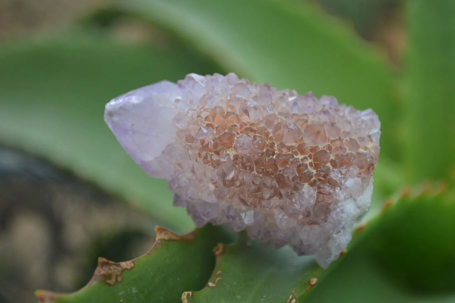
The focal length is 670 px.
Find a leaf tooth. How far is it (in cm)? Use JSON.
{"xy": [111, 270], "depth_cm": 12.4}
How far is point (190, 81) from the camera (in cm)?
13.6
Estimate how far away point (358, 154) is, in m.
0.13
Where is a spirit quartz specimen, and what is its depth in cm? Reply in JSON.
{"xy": [255, 158], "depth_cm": 12.5}
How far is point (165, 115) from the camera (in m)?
0.13
